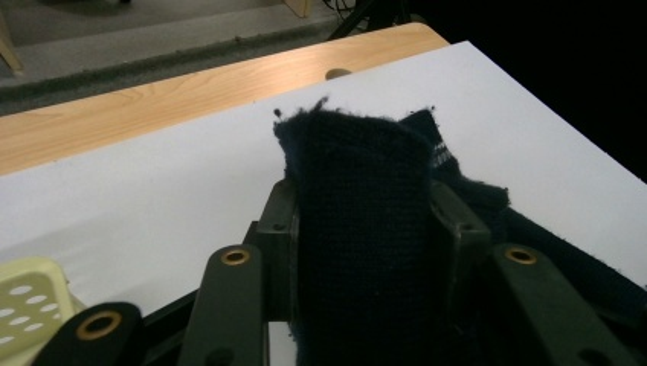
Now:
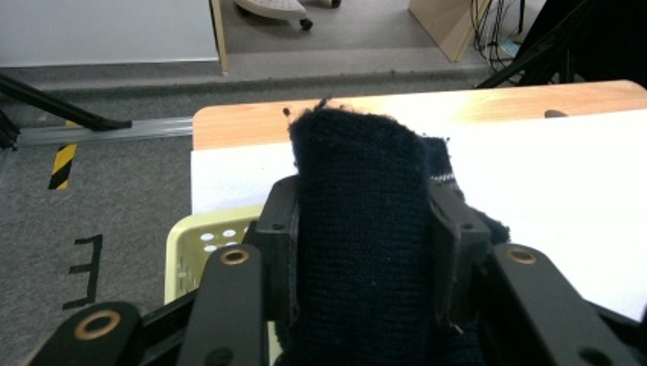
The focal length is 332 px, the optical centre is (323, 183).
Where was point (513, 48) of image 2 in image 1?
out of view
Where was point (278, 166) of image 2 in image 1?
out of view
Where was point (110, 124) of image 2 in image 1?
out of view
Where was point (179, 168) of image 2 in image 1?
out of view
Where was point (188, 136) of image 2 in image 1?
out of view
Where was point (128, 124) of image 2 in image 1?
out of view
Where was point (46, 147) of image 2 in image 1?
out of view
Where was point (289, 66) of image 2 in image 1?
[109, 51]
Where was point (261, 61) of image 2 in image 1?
[70, 50]
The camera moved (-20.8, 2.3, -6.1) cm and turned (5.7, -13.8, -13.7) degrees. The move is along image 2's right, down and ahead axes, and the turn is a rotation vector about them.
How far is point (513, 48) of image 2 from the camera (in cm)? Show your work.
In image 1: out of view, so can't triangulate
Depth ≈ 184.6 cm
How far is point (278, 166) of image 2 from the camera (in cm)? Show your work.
In image 1: out of view, so can't triangulate
Depth ≈ 36.4 cm
